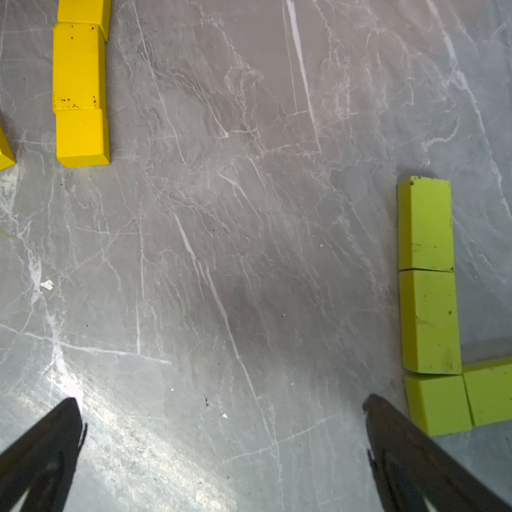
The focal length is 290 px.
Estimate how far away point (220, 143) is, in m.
0.209
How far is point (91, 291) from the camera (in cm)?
18.6
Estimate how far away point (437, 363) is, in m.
0.180
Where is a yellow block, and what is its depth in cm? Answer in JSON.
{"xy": [92, 16], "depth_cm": 20.0}
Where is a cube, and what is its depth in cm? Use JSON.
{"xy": [436, 393], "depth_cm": 17.7}
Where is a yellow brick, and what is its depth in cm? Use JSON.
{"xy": [77, 39], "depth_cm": 19.6}
